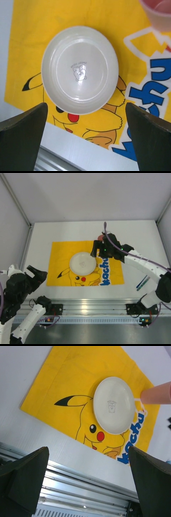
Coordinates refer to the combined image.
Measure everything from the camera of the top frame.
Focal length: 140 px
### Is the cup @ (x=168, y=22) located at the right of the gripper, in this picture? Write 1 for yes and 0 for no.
1

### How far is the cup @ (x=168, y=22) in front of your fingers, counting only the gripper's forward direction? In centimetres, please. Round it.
9 centimetres.

